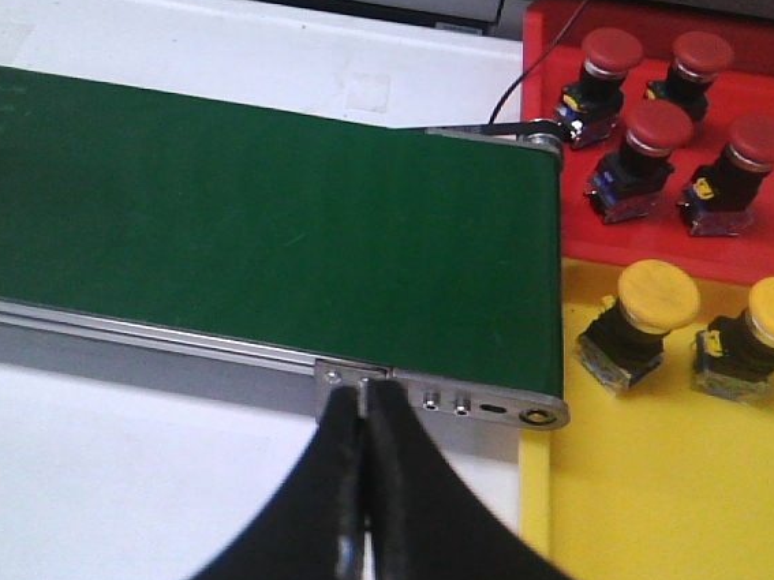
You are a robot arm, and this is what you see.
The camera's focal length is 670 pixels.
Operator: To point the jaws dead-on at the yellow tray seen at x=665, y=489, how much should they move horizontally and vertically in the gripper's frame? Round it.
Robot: right: 15 cm, then down: 16 cm
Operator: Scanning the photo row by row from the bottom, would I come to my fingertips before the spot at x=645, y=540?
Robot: no
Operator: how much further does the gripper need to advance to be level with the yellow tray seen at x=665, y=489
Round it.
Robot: 17 cm
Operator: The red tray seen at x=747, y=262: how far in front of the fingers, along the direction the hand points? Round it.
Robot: 29 cm
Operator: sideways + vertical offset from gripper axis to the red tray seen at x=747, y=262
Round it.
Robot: right: 24 cm, then down: 8 cm
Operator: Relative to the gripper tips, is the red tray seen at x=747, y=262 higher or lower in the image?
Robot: higher
